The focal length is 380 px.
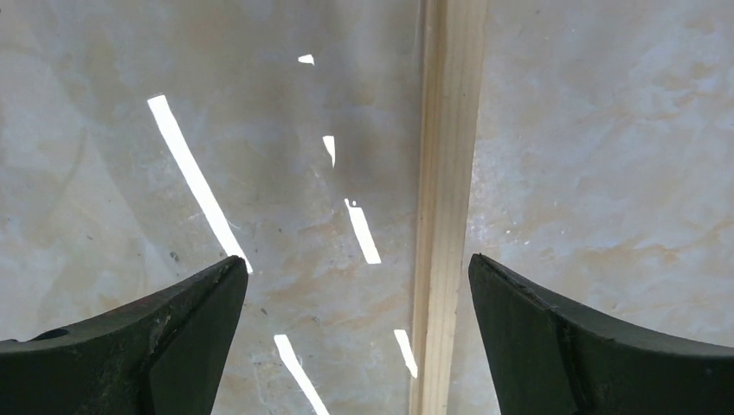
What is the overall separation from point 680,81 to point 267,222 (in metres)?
0.199

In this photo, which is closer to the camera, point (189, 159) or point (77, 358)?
point (77, 358)

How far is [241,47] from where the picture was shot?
158mm

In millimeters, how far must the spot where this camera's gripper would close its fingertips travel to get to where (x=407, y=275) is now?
60

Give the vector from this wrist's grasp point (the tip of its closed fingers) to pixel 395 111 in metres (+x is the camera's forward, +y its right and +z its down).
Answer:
(0.018, 0.016, -0.065)

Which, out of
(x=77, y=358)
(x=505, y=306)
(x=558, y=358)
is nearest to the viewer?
(x=77, y=358)

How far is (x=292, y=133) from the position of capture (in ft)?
0.565

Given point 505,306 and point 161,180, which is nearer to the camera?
point 505,306

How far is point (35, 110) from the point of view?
0.555 feet

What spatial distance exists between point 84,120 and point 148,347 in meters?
0.142

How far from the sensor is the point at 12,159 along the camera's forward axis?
17.9 cm

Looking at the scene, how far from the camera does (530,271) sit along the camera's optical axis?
0.653 ft

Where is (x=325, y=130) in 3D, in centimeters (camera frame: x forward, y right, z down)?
(17.1, -1.9, -3.6)

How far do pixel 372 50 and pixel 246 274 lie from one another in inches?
4.19

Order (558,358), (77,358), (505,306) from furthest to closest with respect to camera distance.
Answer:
(505,306) → (558,358) → (77,358)

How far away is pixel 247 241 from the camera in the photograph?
0.194 metres

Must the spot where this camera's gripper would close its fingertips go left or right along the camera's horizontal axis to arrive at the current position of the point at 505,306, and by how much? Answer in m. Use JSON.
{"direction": "right", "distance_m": 0.046}

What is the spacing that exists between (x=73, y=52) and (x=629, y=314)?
30.7cm

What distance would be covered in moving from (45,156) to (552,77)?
238 millimetres

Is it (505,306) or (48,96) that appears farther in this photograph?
(48,96)

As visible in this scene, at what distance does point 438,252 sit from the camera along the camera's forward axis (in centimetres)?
19.0

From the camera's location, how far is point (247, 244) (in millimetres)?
195

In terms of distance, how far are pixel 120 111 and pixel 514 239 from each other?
0.199 m

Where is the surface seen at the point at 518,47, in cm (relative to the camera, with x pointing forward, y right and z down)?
(15.6, 6.3, -6.8)

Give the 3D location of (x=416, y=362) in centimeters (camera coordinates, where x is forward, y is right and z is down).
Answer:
(22.5, 3.0, 9.2)

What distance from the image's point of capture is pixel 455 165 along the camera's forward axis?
0.545ft

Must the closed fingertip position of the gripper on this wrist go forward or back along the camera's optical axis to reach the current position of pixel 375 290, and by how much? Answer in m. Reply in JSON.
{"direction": "forward", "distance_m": 0.056}
